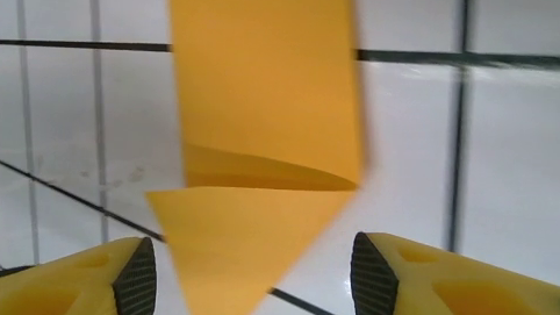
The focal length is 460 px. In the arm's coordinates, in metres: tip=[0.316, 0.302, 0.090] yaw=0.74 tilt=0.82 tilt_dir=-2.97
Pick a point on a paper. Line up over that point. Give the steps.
Paper: pixel (260, 0)
Where the gripper would land: (409, 183)
Offset right in the picture ≈ -0.059 m
Offset up in the picture ≈ 0.065 m
Picture right, in the arm's axes = (cos(yaw), sin(yaw)) = (cos(0.74), sin(0.74)) = (0.738, 0.674)
Picture up, in the arm's axes = (-sin(yaw), cos(yaw)) = (-0.674, 0.738)
Move = offset right × picture right + offset up × picture up = -0.059 × (0.738, 0.674) + 0.065 × (-0.674, 0.738) = (-0.087, 0.008) m
Target = tip + move = (0.316, 0.302) + (-0.087, 0.008) = (0.229, 0.310) m
Length of the move = √((-0.087)² + 0.008²) = 0.087 m
Lined up already (within 0.02 m)? 0.087 ≥ 0.02, so no
